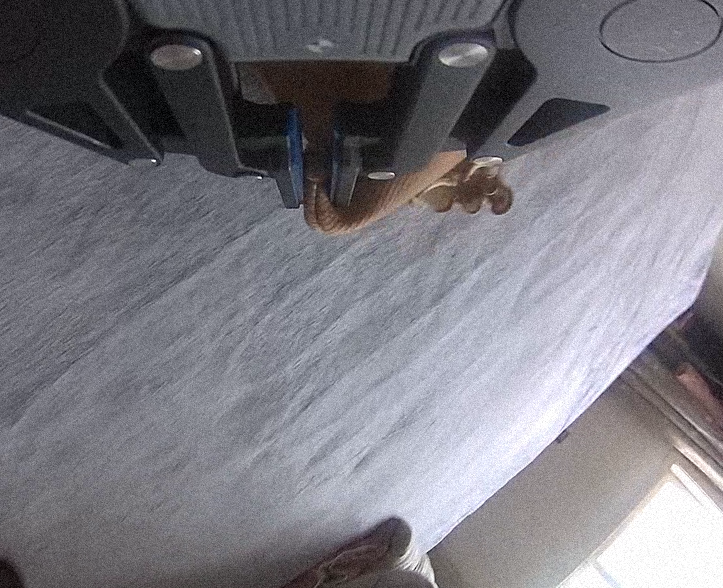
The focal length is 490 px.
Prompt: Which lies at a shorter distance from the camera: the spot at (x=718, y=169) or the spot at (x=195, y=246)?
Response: Looks like the spot at (x=195, y=246).

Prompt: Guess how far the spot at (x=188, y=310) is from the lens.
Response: Estimated at 0.252 metres.

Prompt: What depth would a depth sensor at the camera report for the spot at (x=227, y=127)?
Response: I'd estimate 0.072 metres.

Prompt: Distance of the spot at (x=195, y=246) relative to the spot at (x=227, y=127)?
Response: roughly 0.170 metres

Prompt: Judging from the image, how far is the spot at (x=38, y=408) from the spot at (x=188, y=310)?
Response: About 0.103 metres, straight-line.

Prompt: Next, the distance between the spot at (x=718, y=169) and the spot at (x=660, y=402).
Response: I get 1.730 metres.

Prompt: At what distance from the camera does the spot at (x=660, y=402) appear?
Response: The camera is 2.191 metres from the spot at (x=660, y=402).

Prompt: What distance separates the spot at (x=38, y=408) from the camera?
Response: Looks like 0.218 metres.

